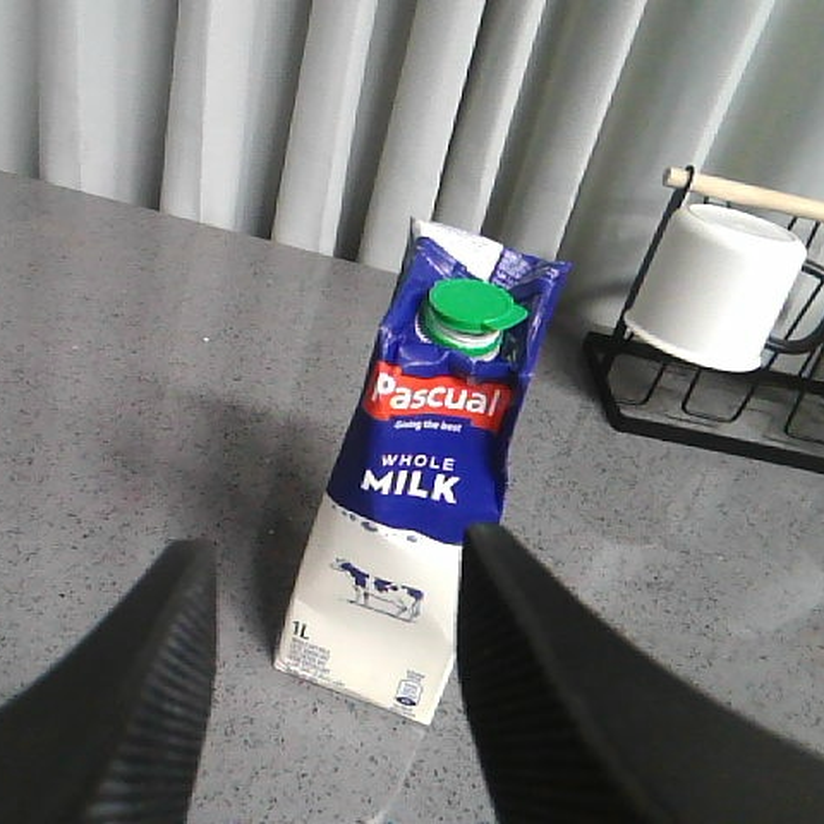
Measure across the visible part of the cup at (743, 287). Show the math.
Physical span ≈ 10.1 cm
Endpoints: (707, 366), (774, 223)
Span in the image = √((774 - 707)² + (366 - 223)²) = 158 px
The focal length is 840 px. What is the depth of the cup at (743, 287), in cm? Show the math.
Depth = focal length · physical span / span in the image = 840 · 10.1 / 158 = 53.7 cm
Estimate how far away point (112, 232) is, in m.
0.71
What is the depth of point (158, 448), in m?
0.49
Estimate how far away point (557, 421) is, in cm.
60.8
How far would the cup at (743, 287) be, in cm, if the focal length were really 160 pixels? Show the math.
Depth = focal length · physical span / span in the image = 160 · 10.1 / 158 = 10.2 cm
